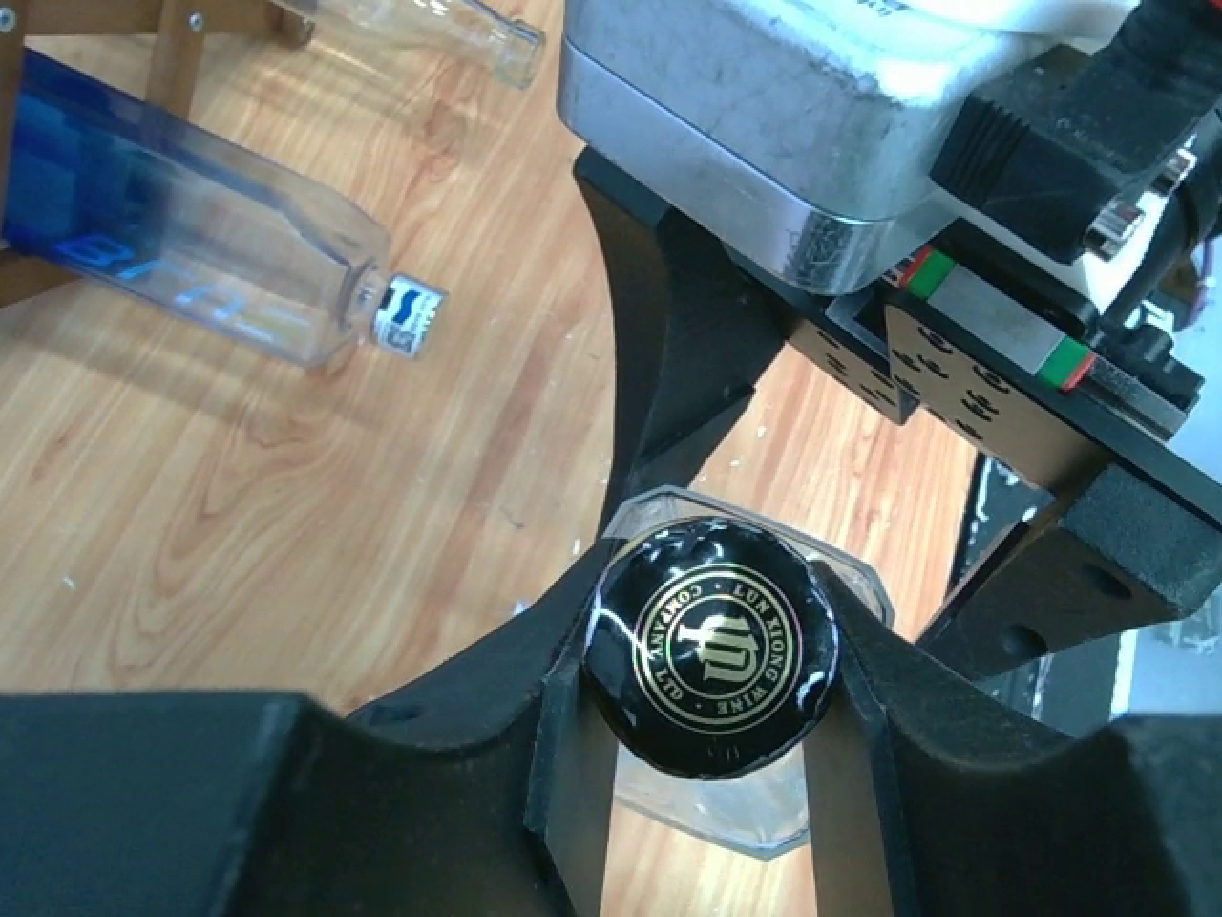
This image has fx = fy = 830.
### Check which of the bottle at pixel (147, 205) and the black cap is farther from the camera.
the bottle

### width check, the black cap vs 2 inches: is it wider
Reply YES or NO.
NO

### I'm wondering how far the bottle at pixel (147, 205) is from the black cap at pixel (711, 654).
approximately 13.4 inches

